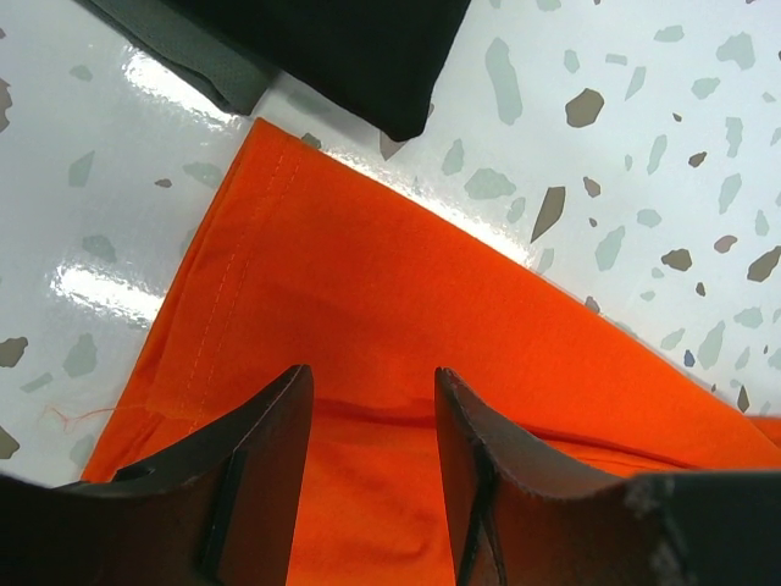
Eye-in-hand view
gripper lateral delta to the orange cloth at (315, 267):
Left by 22 mm.
the orange cloth z distance from camera:
178 mm.
